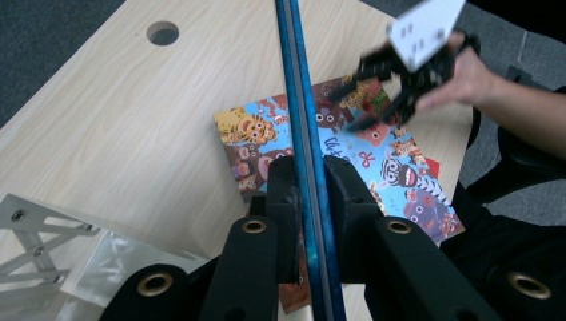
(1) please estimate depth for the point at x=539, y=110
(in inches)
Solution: 14.9
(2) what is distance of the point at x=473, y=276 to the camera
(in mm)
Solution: 459
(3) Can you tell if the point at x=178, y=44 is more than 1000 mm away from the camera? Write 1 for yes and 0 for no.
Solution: 0
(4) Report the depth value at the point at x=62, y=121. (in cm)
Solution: 39.4
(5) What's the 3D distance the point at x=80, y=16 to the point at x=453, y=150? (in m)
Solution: 1.489
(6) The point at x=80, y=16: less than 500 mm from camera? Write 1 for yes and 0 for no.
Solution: 0
